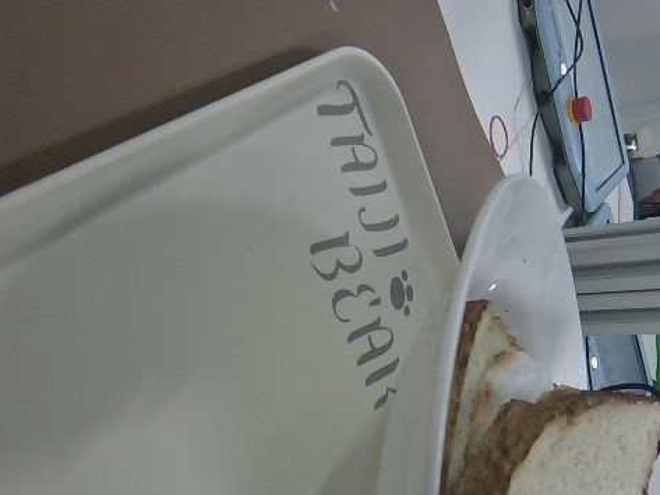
<question>Tell me the distance between the point at <606, 301> and the point at <558, 304>. (Unit: cm) Round it.</question>
<answer>approx. 9 centimeters</answer>
<question>Tell me the distance from the viewpoint to the point at <621, 446>. (Unit: cm) Round it.</question>
<answer>approx. 18 centimeters</answer>
<question>Distance to the point at <510, 57> exceeds distance to the point at <606, 301> by how much (cm)? Round it.</question>
<answer>approx. 34 centimeters</answer>
